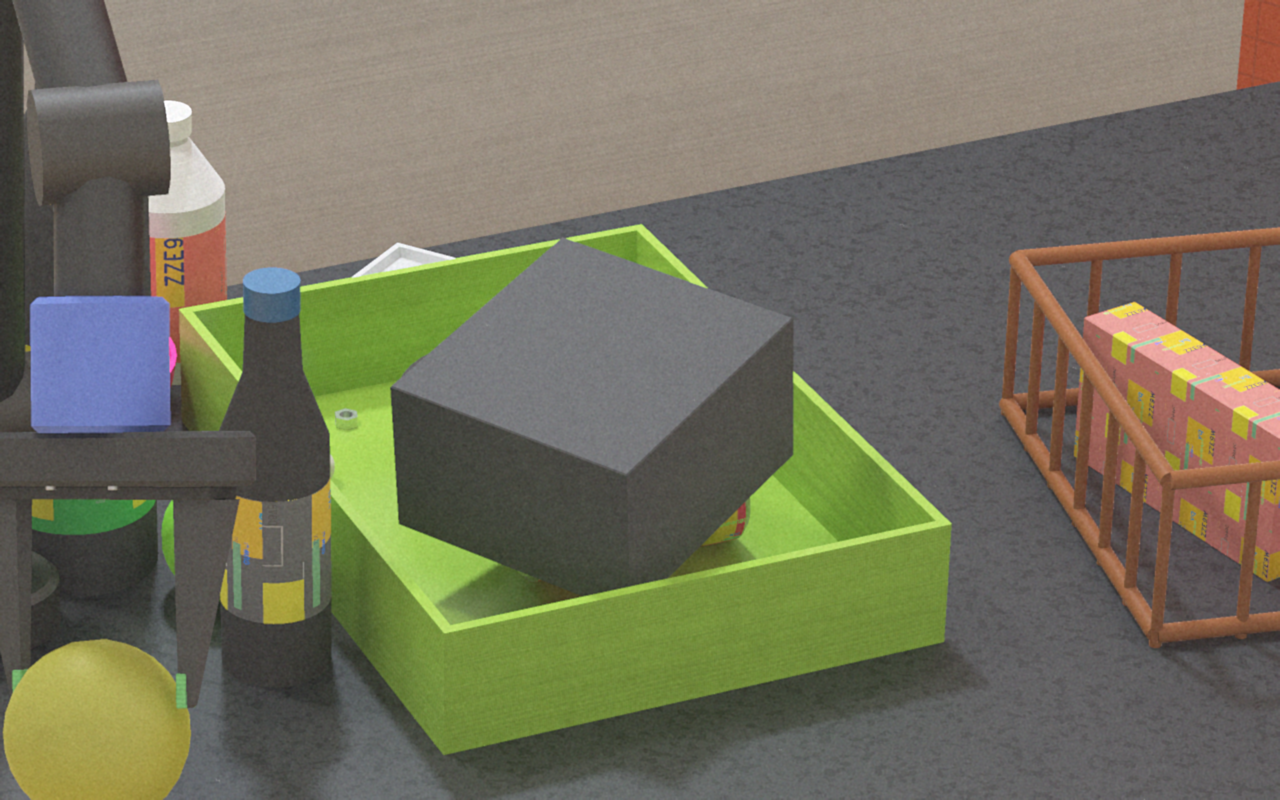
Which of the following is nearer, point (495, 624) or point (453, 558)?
point (495, 624)

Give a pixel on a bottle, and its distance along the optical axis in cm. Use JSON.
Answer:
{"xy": [280, 503], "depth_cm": 252.5}

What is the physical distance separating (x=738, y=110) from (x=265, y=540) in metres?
0.981

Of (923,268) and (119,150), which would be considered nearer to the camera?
(119,150)

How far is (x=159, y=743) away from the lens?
83.60 inches

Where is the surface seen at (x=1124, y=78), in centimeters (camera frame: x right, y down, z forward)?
(36.4, -24.1, 358.3)

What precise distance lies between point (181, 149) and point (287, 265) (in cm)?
49.2

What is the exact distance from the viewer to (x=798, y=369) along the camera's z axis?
2918 mm

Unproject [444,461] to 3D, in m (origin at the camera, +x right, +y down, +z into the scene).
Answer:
(-0.106, 0.033, 2.589)

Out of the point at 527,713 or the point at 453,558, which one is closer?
the point at 527,713

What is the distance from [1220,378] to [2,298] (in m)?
0.704

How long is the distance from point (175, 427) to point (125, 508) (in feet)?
0.639

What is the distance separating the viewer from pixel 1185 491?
274.6cm

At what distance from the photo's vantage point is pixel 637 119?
11.153ft

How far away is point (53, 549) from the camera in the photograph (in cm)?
264.4

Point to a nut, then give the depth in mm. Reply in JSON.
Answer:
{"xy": [346, 419], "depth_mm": 2827}

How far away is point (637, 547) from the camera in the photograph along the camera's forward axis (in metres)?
2.551

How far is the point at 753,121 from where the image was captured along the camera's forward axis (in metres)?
3.446

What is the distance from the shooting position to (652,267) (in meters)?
2.901
